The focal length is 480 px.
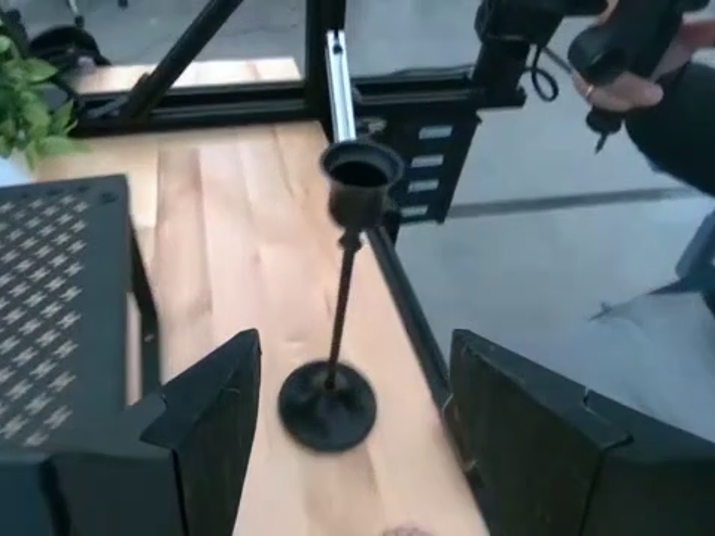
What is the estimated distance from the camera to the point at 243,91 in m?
0.598

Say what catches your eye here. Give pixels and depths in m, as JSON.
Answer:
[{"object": "black holder", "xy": [338, 311], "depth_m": 0.253}]

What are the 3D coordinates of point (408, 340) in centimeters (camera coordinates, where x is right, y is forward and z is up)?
(4.0, 38.7, -5.7)

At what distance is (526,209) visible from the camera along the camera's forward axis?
1869mm

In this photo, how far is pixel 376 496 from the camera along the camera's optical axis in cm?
30.0

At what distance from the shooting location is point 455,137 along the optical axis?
65.9 centimetres

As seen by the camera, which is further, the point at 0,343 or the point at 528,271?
the point at 528,271

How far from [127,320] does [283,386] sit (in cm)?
14.5

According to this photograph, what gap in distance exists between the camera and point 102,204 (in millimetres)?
257

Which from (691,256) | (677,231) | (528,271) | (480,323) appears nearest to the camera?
(691,256)

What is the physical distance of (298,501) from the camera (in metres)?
0.292

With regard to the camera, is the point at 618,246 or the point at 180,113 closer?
the point at 180,113

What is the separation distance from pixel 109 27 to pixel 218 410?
3.282m

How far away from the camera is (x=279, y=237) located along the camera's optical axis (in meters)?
0.450

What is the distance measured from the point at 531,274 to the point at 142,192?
4.595 feet

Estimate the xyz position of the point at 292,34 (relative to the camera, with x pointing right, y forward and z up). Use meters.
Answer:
(-0.400, 2.925, 1.424)

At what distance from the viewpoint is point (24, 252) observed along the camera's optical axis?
0.744ft

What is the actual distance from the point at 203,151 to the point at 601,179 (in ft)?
6.354
